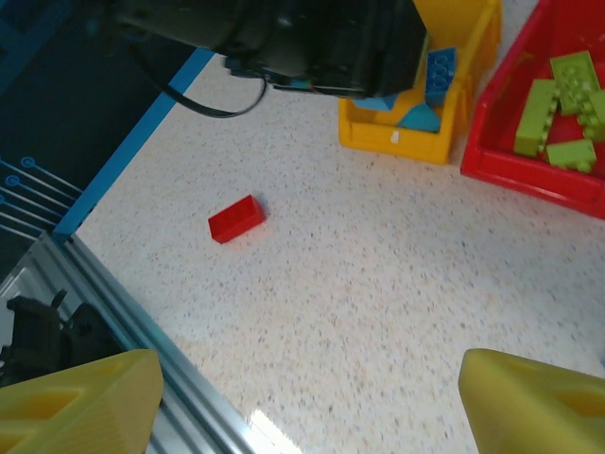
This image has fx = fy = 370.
Between the point at (126, 62) and the point at (38, 381), the nearer to the camera turns out to be the point at (38, 381).
Of the point at (108, 93) and the point at (427, 402), the more remote from the camera is the point at (108, 93).
The point at (293, 433) is at a depth of 333 millimeters.
In camera coordinates, the point at (60, 209) has a depth of 646 millimeters.
Relative to the camera, the point at (183, 76) sits at a depth of 664 millimeters.
